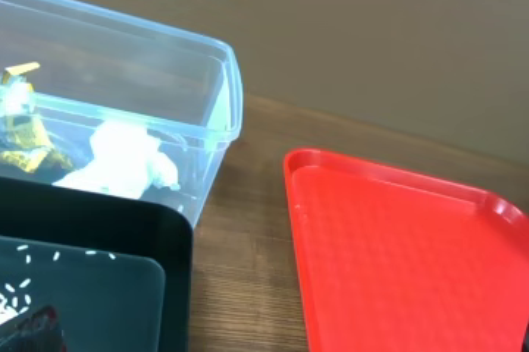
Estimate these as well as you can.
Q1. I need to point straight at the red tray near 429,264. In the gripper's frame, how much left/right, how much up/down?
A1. 117 mm to the right, 200 mm down.

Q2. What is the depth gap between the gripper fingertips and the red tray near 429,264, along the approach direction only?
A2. About 273 mm.

